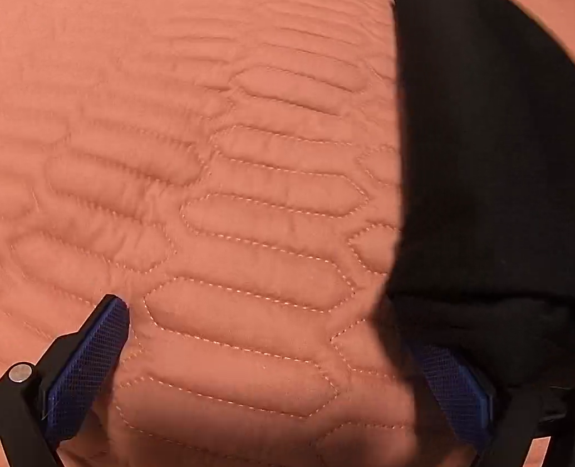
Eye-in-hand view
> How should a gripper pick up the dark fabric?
Pinch a fold or edge of the fabric and lift gently, taking care not to catch the cover underneath.
> Report the depth value at point (89, 118). Give it in centimeters. Use a full sentence.
Along the camera's viewing axis, point (89, 118) is 11.8 cm out.
> What's the spatial distance between the salmon quilted bedspread at (151, 109) and point (89, 118)? Give it in centimeters. Use a full sentence.
A straight line from the salmon quilted bedspread at (151, 109) to point (89, 118) would be 2.7 cm long.
> Of the salmon quilted bedspread at (151, 109) and point (70, 6), which has the smaller depth? Use a full sentence.
In this photo, of the salmon quilted bedspread at (151, 109) and point (70, 6), the one closer to the camera is the salmon quilted bedspread at (151, 109).
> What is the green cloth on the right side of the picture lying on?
The cloth on the right is black, not green, and it lies on a quilted cover.
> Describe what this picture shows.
A dark piece of fabric lies on a salmon-coloured quilted cover with stitched elongated hexagons, and two black gripper fingers with blue inner pads reach in from the bottom corners.
